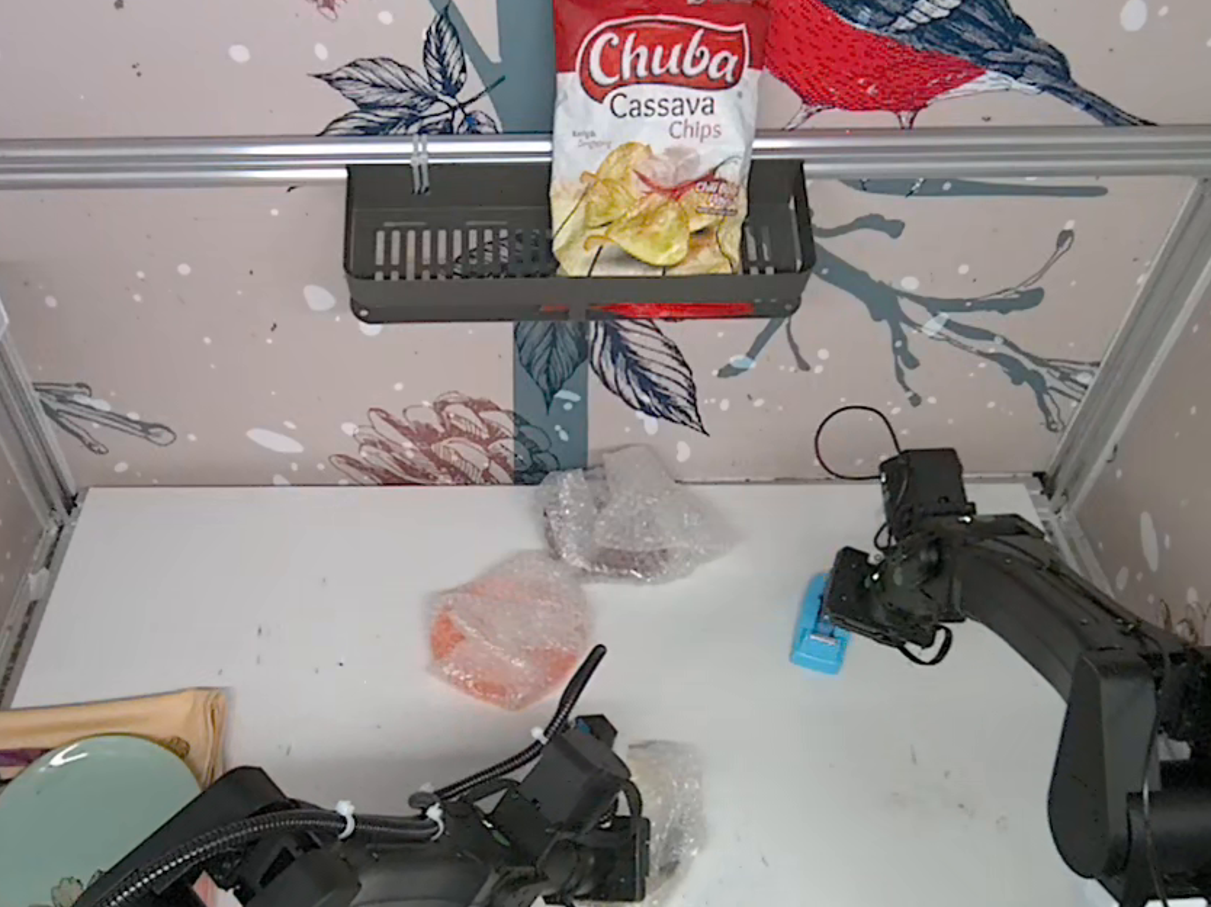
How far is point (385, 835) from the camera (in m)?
0.595
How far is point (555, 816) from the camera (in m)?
0.734
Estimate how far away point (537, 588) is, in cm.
107.6
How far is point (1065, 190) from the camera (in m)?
0.995
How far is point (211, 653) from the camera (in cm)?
108.8
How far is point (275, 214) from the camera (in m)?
1.017
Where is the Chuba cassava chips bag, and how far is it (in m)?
(652, 166), 0.873 m
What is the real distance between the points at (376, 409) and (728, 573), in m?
0.432
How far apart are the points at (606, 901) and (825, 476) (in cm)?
40.6
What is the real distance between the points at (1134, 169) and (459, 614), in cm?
73.9
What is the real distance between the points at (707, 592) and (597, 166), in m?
0.453
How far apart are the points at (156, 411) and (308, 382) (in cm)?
17.9
